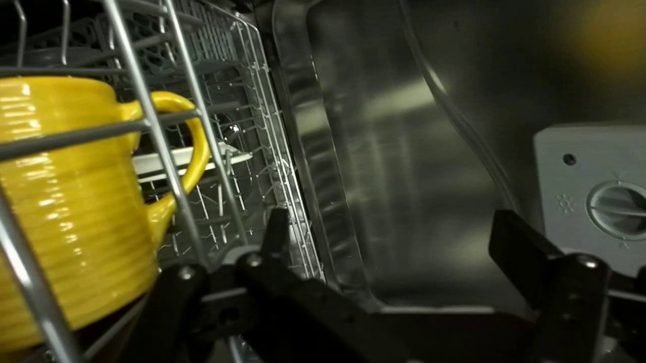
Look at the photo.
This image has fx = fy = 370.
How far back from the lens is the surface at <568, 249> (centimetres)? Round it. 27 centimeters
So how much further back is the surface at <468, 179> than the surface at <580, 278>, then (centimetres)? Round it. 48 centimeters
What's the straight distance from the surface at <468, 179> over to the surface at <280, 120> (centimetres)? Round it. 31 centimeters
Depth of the surface at <473, 229> minus depth of the surface at <612, 196> (centimetres)? Round it. 36 centimeters
What's the distance from my viewpoint to the surface at <280, 120> (centimetres)? Round it. 59 centimeters
